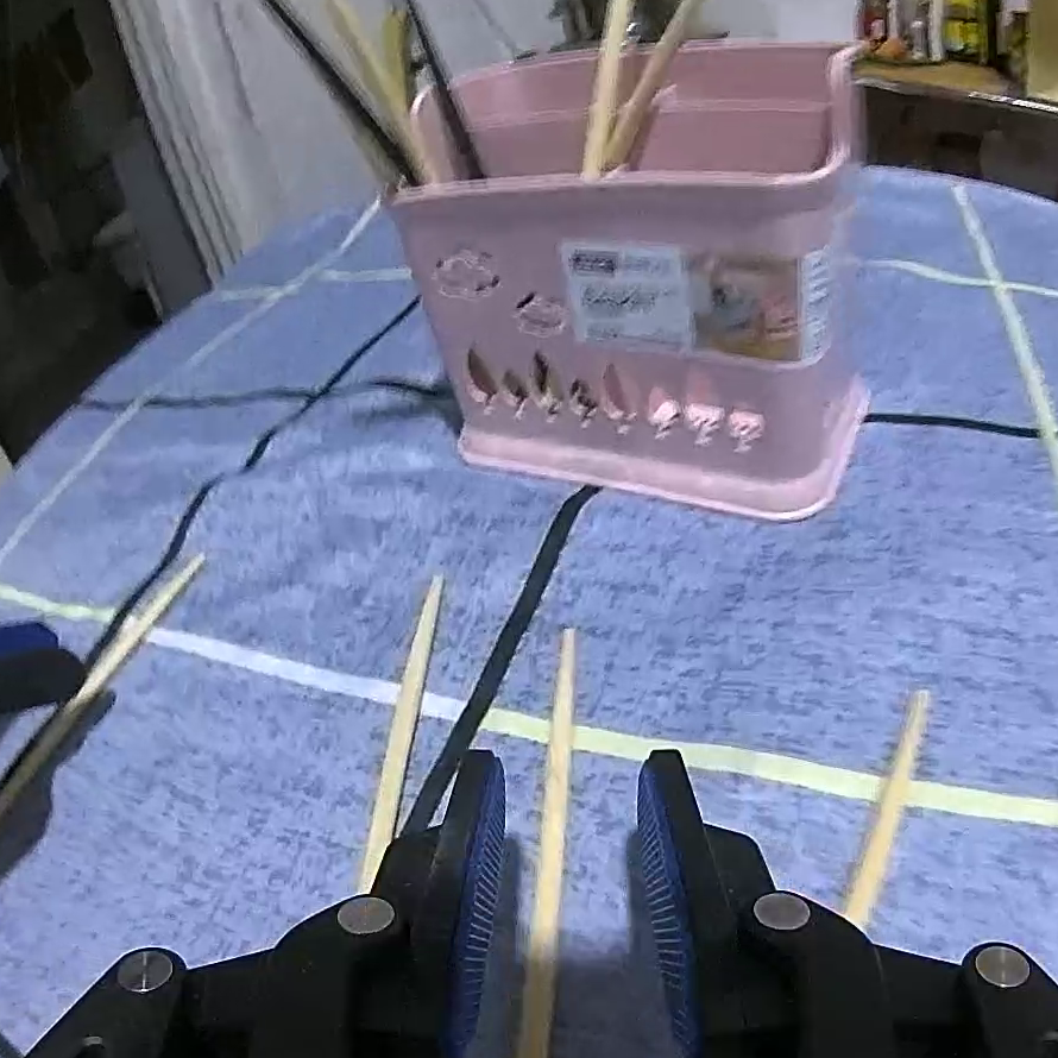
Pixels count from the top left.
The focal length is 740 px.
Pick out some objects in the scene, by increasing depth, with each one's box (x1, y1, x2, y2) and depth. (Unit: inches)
1. wooden chopstick: [358, 575, 443, 892]; 7.2 in
2. pink plastic basket: [390, 42, 867, 519]; 7.9 in

